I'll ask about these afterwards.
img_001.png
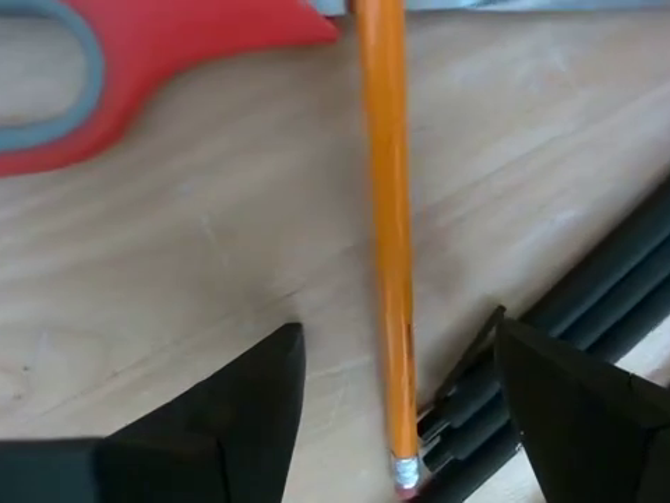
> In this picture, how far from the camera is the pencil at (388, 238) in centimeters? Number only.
9.4
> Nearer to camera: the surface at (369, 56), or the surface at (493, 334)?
surface at (369, 56)
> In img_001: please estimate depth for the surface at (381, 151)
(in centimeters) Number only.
8.5
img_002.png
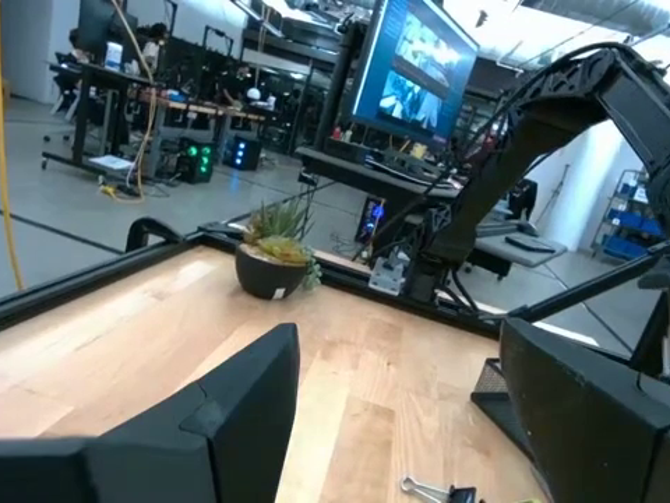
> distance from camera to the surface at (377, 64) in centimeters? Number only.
121.7
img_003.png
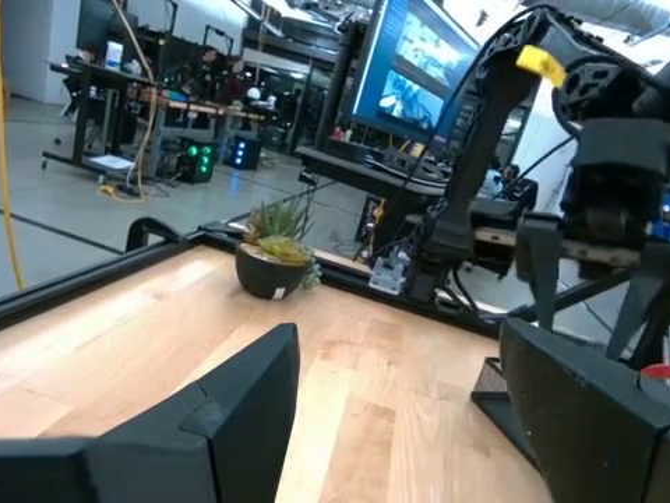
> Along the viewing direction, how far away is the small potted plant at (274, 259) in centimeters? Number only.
58.4
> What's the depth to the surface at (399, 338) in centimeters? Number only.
60.0
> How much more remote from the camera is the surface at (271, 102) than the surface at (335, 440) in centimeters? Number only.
469.7
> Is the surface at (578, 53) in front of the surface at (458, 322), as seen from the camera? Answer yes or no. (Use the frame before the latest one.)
yes
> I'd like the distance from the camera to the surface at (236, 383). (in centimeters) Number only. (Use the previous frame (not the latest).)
7.4
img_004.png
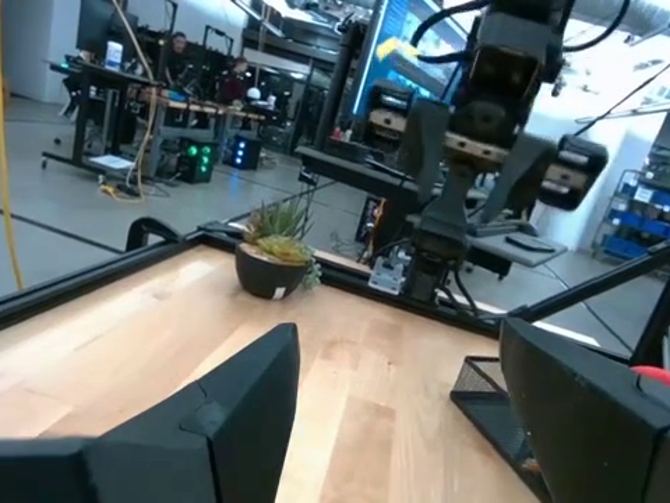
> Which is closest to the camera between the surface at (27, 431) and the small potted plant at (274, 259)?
surface at (27, 431)
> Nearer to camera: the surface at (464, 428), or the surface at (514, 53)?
surface at (514, 53)
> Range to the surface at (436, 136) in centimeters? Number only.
31.8
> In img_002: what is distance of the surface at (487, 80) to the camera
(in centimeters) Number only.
476.9
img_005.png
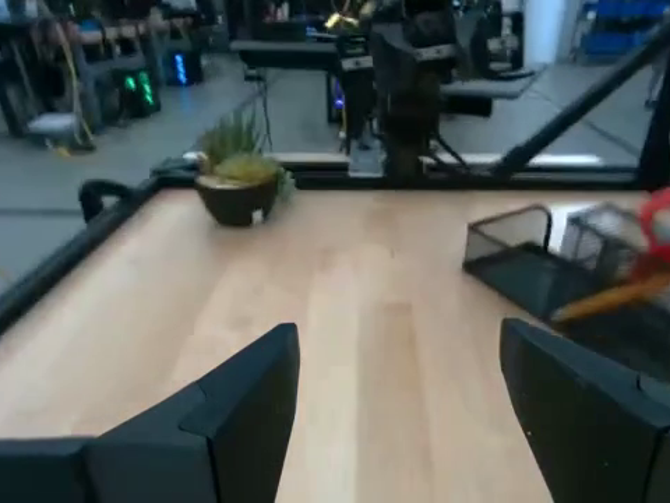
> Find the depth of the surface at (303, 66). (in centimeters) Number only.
122.9
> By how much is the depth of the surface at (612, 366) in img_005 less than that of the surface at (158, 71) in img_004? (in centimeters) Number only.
394.3
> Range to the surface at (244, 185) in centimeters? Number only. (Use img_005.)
52.8
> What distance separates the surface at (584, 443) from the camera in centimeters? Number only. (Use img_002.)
7.1
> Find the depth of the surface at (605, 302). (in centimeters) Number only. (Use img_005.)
34.6
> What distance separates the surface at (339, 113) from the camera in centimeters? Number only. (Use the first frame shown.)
8.6
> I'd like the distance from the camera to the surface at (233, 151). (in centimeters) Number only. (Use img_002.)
514.6
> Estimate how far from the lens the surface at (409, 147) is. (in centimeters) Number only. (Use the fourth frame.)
33.9
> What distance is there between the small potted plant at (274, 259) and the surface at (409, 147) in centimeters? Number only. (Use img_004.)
29.2
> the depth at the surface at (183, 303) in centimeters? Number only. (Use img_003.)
53.2
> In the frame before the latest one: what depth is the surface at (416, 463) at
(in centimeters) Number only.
37.1
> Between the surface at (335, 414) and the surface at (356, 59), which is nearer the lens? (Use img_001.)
surface at (356, 59)
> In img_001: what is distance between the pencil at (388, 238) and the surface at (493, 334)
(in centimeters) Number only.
4.3
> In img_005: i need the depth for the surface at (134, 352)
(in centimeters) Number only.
36.5
